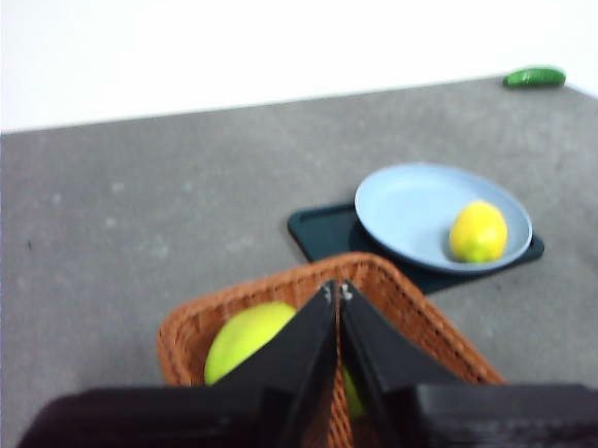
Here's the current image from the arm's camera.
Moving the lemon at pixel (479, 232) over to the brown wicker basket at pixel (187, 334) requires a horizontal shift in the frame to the left.
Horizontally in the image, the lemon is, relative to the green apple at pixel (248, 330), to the right.
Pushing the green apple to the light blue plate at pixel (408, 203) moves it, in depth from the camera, farther
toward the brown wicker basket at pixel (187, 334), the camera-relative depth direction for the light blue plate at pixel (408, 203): closer
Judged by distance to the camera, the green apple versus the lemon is closer.
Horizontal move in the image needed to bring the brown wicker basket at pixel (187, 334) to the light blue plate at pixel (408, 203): right.
